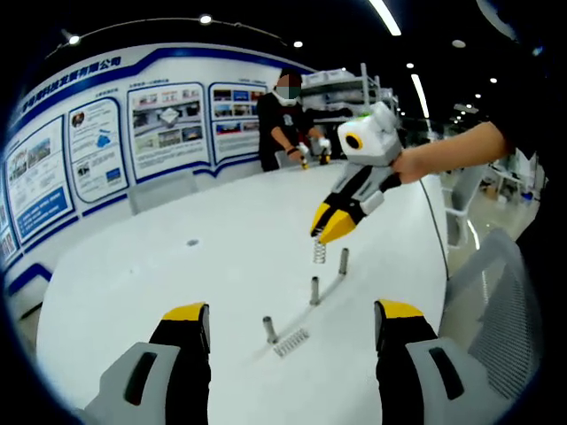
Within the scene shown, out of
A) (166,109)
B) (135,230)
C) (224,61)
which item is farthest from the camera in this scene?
(224,61)

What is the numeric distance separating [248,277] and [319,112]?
258.3 centimetres

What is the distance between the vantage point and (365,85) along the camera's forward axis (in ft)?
5.417

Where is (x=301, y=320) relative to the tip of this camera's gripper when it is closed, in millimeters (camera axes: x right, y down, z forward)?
(17, 104, 148)

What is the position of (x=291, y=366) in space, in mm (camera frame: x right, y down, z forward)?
(5, 197, 190)

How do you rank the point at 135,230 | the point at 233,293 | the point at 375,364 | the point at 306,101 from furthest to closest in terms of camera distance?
the point at 306,101 → the point at 135,230 → the point at 233,293 → the point at 375,364

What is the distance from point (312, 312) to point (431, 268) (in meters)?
0.287

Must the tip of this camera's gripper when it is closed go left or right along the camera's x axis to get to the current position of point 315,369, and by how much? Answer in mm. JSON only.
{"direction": "right", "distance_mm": 32}

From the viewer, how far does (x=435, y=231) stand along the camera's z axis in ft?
1.481

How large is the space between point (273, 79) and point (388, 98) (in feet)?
6.403

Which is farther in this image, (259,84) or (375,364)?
(259,84)

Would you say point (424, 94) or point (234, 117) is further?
point (424, 94)

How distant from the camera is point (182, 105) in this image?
1643 millimetres

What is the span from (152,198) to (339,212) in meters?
1.040

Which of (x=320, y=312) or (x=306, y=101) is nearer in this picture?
(x=320, y=312)

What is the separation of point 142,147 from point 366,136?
86.13 inches

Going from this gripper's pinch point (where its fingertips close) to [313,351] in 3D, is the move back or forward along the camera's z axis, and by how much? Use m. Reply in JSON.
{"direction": "forward", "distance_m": 0.095}

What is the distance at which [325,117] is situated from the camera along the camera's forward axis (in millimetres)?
2284

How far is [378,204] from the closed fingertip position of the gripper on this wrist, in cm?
16.7

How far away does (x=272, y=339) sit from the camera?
0.222 meters

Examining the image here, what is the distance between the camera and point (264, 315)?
0.902ft

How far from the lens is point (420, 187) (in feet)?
2.881

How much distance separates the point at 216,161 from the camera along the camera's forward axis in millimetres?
2228

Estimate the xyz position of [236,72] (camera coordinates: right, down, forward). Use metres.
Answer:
(-0.713, -2.007, 1.961)

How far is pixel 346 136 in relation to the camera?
0.225 metres

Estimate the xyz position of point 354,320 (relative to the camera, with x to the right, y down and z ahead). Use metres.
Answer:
(0.104, 0.163, 0.248)

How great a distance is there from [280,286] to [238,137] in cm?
244.9
